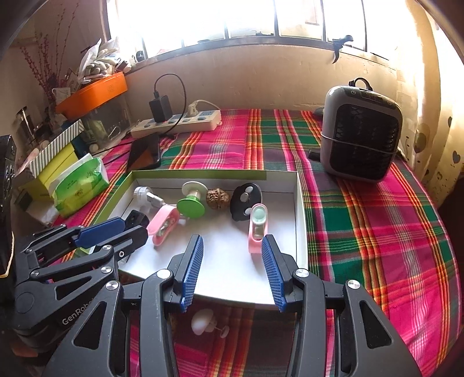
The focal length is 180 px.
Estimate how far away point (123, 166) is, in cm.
33.4
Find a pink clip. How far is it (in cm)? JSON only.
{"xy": [163, 225], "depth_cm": 18.8}
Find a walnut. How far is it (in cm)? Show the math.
Position in the image: (217, 198)
Edge pixels: (206, 199), (230, 199)
Apparent size = 230 - 206 = 24 px
Real size ~ 2.8 cm
Distance = focal length * real size / apparent size = 180 * 2.8 / 24 = 21.0 cm
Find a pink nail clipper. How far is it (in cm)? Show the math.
Position in the image: (257, 228)
Edge pixels: (256, 254), (260, 203)
Apparent size = sqrt((260 - 256)**2 + (254 - 203)**2) = 51 px
Real size ~ 5.1 cm
Distance = focal length * real size / apparent size = 180 * 5.1 / 51 = 18.0 cm
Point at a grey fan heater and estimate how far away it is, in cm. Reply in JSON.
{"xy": [361, 133], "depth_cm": 17.0}
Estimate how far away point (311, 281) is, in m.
0.070
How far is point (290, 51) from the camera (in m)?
0.346
